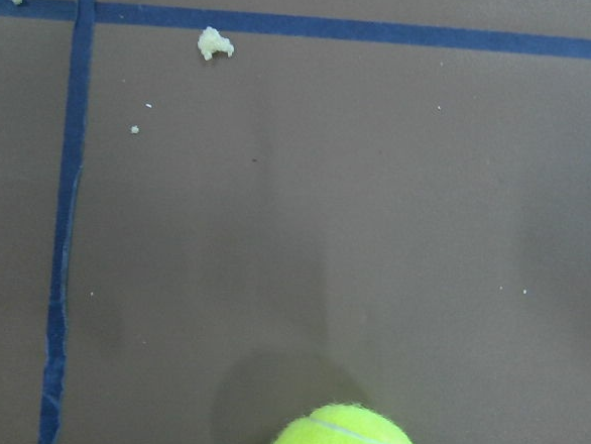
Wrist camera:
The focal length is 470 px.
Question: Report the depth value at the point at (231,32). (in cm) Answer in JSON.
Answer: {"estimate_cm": 22.3}

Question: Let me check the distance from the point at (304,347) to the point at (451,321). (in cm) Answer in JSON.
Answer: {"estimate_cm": 7.1}

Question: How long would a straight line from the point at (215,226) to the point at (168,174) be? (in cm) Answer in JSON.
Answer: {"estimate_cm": 3.3}

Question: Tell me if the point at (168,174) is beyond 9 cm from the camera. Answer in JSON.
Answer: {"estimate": true}

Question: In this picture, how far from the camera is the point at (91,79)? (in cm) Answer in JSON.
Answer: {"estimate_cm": 22.1}

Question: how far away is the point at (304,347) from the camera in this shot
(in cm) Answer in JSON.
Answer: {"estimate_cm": 22.0}

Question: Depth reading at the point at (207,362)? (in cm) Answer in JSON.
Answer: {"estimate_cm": 21.8}

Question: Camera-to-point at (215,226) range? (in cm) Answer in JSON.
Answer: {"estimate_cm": 22.0}

